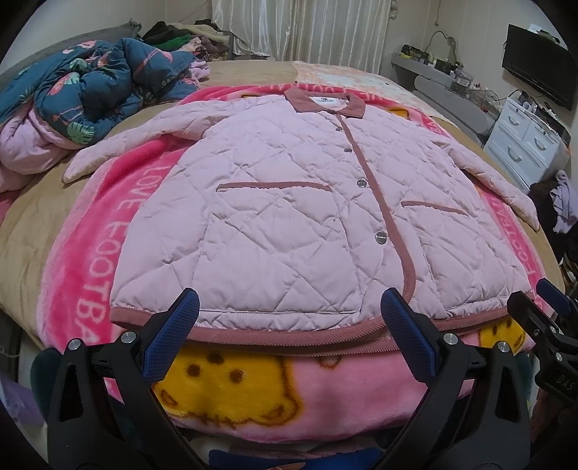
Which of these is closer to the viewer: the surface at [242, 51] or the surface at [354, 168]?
surface at [354, 168]

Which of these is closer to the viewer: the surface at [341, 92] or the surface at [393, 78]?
surface at [341, 92]

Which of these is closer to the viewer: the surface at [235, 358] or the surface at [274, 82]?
surface at [235, 358]

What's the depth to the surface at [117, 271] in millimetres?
148

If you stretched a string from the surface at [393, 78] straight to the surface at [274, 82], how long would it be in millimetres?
2406

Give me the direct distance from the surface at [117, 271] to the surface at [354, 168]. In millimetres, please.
323

